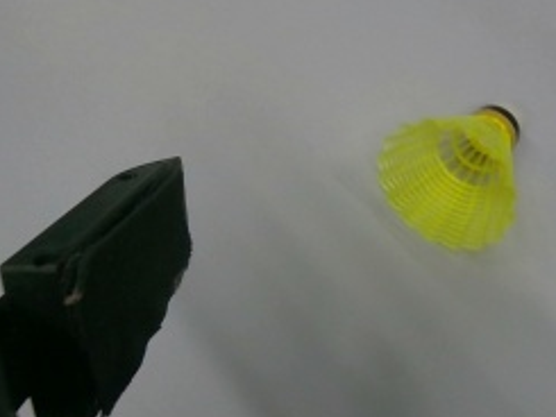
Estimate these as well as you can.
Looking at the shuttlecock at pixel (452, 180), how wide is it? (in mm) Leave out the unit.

66

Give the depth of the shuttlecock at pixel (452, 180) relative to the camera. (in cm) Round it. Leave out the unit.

24

